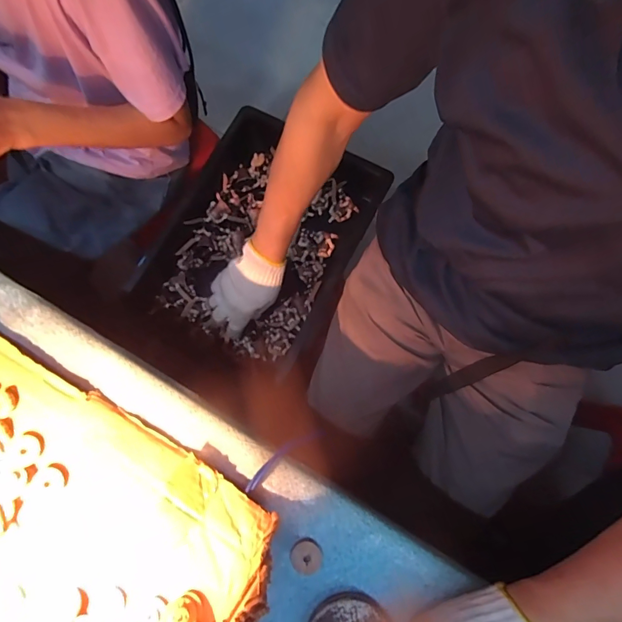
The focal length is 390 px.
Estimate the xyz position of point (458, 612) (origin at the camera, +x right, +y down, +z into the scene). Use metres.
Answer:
(0.122, 0.249, 0.318)

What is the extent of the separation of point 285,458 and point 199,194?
55.3 centimetres

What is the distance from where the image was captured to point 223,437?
1.258ft

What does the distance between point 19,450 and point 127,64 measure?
0.42 metres

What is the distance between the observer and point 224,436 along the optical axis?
384mm

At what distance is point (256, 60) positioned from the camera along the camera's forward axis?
136.7cm

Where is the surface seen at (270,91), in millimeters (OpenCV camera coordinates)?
(-142, -772, 1354)

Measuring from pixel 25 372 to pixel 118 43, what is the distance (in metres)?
0.36

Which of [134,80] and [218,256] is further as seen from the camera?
[218,256]

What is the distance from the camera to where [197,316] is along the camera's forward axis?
0.69 m

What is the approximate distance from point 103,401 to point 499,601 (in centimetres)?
39.7

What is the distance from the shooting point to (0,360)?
0.39 meters

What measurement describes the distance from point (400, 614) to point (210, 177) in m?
0.72

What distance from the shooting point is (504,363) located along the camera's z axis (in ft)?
1.57

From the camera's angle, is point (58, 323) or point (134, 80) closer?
point (58, 323)

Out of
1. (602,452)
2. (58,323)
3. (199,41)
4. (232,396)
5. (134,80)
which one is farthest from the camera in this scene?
(199,41)

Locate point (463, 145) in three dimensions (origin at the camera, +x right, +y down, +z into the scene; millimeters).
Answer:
(124, -136, 315)

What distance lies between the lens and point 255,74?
1.36 meters

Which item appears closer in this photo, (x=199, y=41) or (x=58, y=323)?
(x=58, y=323)

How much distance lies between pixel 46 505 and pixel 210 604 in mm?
175

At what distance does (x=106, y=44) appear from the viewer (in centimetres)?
40.9

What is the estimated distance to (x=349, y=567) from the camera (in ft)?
1.17

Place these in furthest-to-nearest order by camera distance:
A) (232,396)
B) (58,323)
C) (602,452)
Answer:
(602,452)
(232,396)
(58,323)
